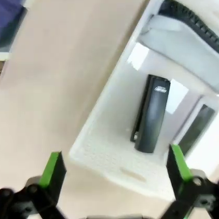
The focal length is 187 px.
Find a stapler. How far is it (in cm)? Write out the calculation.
Location: (151, 114)
Endpoints: (140, 151), (161, 77)
Apparent size = sqrt((161 - 140)^2 + (151 - 77)^2) = 77 px
Actual size: about 12.3 cm
Distance = focal length * actual size / apparent size = 187 * 12.3 / 77 = 29.9 cm
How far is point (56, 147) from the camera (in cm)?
33.6
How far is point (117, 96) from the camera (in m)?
0.306
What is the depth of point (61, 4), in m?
0.269
